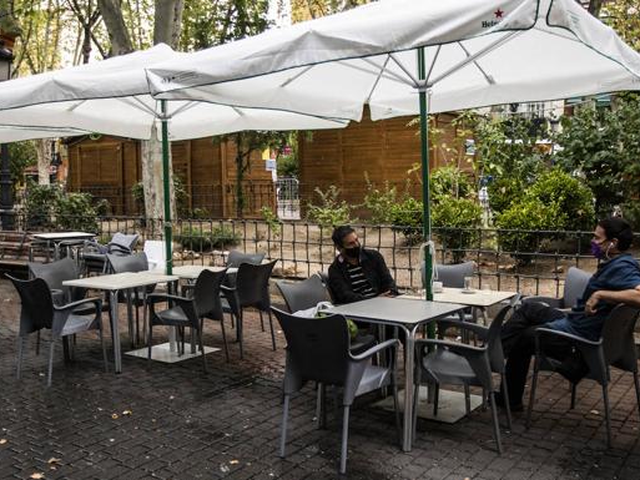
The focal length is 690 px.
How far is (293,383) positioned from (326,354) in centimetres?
37

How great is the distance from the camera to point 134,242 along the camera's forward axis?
1076 centimetres

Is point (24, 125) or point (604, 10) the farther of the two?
point (604, 10)

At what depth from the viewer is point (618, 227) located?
4699 mm

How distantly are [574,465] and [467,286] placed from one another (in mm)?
1974

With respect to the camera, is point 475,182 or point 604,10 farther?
point 604,10

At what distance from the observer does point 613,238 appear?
4692mm

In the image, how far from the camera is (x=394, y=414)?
5.09m

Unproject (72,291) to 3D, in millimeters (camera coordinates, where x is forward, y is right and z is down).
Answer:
(7138, -2518, 522)

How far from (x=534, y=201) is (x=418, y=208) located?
2240mm

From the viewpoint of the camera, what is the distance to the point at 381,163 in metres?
17.1

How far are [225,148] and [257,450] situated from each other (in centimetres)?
1586

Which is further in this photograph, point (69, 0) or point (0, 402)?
point (69, 0)

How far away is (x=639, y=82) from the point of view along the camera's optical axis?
585 cm

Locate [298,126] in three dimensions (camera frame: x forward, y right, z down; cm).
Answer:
(848, -26, -139)

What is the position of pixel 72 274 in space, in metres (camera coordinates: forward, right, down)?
(7.42, -2.62, 0.37)

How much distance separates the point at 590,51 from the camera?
5.63 metres

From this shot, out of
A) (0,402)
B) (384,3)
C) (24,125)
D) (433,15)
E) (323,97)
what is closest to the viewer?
(433,15)

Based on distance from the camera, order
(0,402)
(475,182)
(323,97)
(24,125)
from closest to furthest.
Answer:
(0,402)
(323,97)
(24,125)
(475,182)

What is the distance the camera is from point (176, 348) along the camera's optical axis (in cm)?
718

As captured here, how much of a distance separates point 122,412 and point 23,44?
20.8 m

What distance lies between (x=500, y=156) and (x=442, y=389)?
6092 mm

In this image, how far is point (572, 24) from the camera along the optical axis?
149 inches
